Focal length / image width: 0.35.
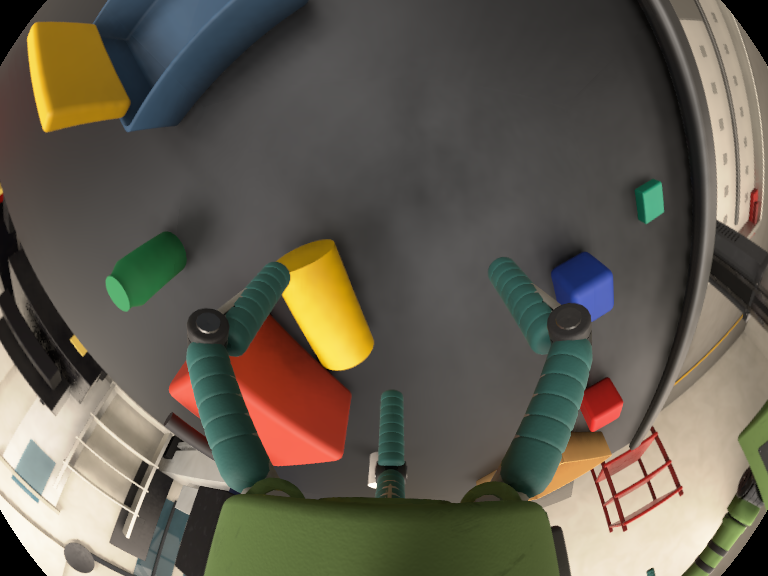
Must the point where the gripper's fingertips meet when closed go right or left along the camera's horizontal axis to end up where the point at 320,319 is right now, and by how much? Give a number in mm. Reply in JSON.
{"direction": "left", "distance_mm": 41}

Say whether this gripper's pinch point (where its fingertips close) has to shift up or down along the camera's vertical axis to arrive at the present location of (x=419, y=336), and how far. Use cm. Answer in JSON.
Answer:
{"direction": "down", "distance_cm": 2.3}

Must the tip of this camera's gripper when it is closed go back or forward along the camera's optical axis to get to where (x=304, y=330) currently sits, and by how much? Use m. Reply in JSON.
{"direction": "forward", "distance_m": 0.038}

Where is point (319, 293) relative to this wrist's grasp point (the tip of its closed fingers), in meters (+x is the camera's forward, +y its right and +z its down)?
(0.021, -0.040, -0.014)

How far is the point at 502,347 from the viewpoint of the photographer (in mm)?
224

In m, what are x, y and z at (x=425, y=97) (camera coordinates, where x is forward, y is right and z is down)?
(0.127, 0.024, -0.111)

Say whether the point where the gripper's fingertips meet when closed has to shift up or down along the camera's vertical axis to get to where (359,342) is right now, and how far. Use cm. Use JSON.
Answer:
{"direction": "down", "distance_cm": 2.0}

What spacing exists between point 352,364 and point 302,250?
8.4 centimetres

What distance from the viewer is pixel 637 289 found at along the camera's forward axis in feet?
0.61

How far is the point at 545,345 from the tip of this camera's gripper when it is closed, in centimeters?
7.5

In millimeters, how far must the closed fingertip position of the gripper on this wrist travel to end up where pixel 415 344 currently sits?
102

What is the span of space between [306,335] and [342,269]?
5.1 centimetres

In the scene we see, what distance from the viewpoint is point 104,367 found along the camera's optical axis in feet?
1.05

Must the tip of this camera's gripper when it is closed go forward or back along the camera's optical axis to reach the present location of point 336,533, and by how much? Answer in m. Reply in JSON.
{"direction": "back", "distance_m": 0.104}

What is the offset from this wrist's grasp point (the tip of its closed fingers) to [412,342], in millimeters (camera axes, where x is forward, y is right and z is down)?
(93, 21, 29)

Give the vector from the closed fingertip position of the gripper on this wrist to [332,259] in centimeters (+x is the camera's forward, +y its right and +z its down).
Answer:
(2.3, -3.3, -3.3)

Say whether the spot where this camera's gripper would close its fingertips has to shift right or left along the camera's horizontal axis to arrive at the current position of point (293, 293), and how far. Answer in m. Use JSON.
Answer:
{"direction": "left", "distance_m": 0.055}

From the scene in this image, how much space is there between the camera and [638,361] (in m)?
0.24

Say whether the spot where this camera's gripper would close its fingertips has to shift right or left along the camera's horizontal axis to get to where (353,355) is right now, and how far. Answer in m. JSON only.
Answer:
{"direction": "left", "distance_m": 0.023}

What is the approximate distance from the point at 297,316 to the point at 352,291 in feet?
0.13
